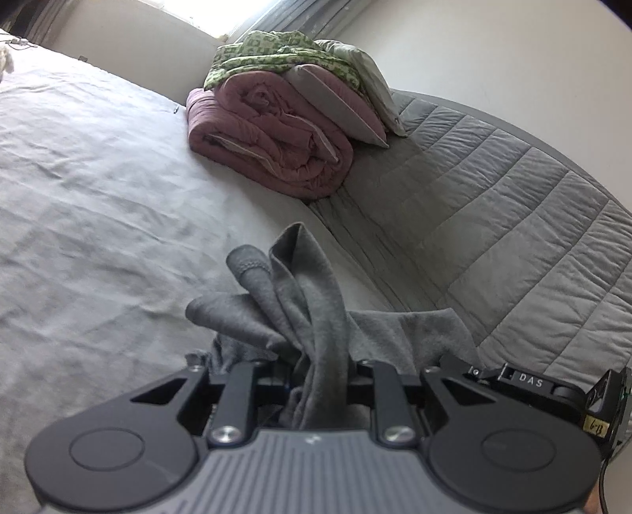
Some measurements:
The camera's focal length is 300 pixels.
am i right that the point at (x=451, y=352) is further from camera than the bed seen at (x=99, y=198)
no
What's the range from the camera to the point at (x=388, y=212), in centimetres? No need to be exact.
79
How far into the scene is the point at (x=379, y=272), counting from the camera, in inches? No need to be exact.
28
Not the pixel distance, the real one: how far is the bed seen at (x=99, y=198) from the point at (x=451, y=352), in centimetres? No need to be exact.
43
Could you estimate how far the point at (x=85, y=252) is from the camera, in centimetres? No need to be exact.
22
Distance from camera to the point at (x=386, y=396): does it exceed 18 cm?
no
